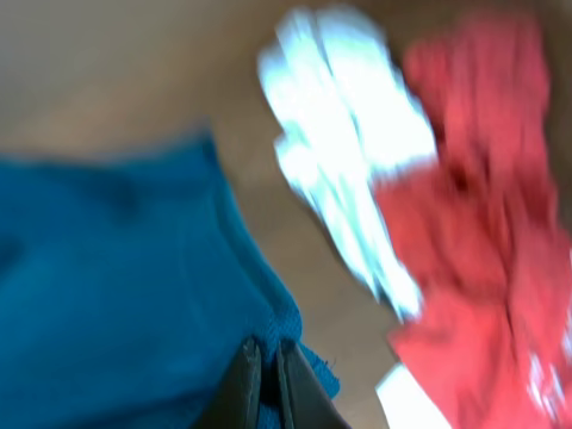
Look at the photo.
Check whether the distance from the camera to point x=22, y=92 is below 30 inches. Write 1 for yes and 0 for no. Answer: 1
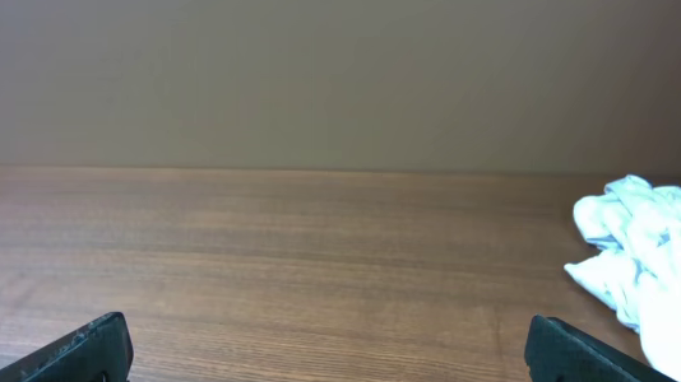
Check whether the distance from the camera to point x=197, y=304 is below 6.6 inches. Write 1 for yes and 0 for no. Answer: 0
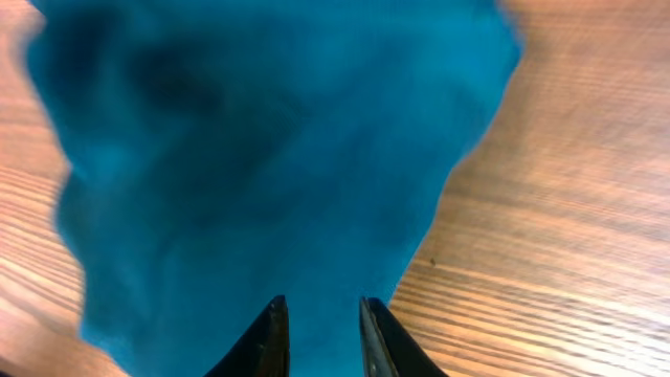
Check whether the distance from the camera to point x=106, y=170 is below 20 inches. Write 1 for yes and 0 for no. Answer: 1
